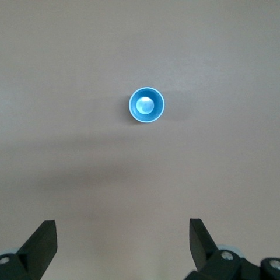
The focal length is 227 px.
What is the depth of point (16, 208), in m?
0.649
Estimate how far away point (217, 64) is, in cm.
59.0
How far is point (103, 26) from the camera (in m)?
0.579
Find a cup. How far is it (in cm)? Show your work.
Location: (146, 105)
Endpoints: (134, 117), (159, 92)
Span in the image = √((159 − 134)² + (117 − 92)²) = 35 px
True span ≈ 9.2 cm
Distance = focal length × true span / span in the image = 227 × 9.2 / 35 = 59.7 cm
